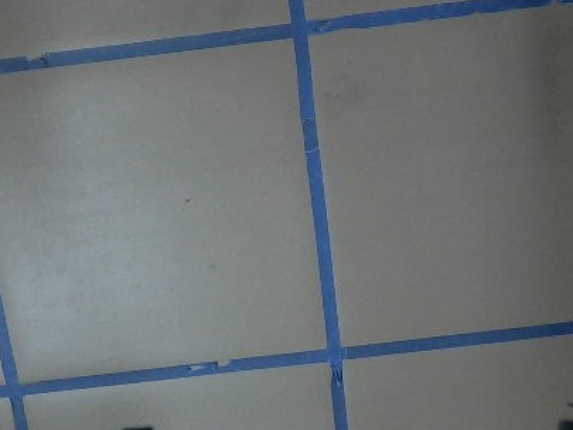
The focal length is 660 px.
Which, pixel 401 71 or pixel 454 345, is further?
pixel 454 345

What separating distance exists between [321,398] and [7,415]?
0.241 m

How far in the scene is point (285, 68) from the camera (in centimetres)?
45.7

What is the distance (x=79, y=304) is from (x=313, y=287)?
174mm

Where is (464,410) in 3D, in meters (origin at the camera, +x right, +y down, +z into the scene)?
(0.137, 0.150, 0.504)

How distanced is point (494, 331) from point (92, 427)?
315mm

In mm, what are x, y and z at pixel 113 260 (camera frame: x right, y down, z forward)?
(-127, 34, 487)

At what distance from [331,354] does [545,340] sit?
0.528 ft

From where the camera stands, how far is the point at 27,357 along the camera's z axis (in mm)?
503

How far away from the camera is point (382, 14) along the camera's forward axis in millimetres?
449

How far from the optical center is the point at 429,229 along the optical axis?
47.7cm

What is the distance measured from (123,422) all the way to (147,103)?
0.244 metres

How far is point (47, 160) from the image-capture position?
1.554 ft

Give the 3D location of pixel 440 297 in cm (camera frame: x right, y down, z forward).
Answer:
(11.5, 6.1, 48.8)

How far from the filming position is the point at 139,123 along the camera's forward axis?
0.467m

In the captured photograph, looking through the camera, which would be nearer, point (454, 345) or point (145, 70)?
point (145, 70)

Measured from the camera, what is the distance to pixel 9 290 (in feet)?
1.618

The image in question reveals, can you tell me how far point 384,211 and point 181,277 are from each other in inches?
6.16

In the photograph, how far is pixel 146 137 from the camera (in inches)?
18.46

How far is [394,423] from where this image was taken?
19.99 inches

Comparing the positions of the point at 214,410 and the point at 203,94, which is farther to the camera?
the point at 214,410
